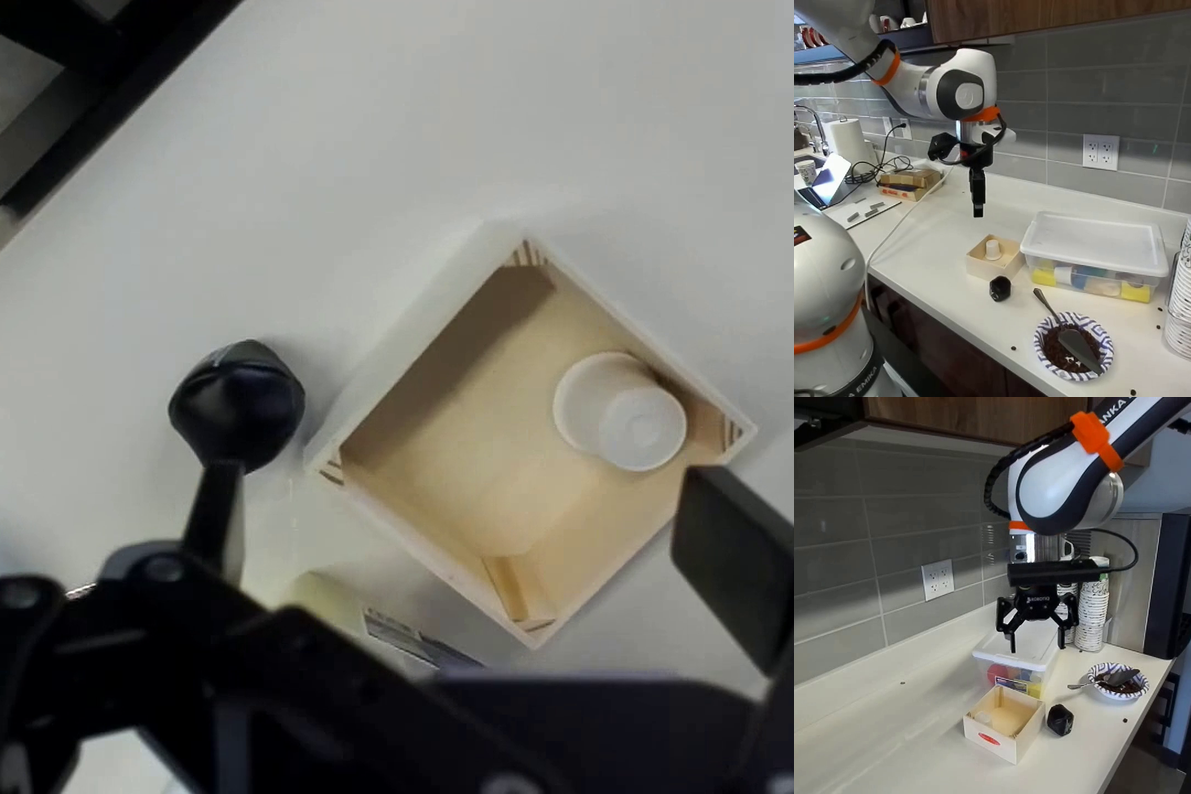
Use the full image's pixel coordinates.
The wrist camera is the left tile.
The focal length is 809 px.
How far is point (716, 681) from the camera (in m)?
0.430
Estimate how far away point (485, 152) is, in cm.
36.2
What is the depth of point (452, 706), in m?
0.081
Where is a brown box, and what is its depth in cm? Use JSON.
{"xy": [476, 441], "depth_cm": 39.6}
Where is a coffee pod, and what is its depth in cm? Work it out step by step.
Pixel: (619, 410)
Opposite edges: (569, 368), (666, 464)
Size in the image = sqrt((666 - 569)^2 + (464 - 368)^2) = 136 px
Actual size ≈ 6.3 cm
Depth = focal length * actual size / size in the image = 809 * 6.3 / 136 = 37.5 cm
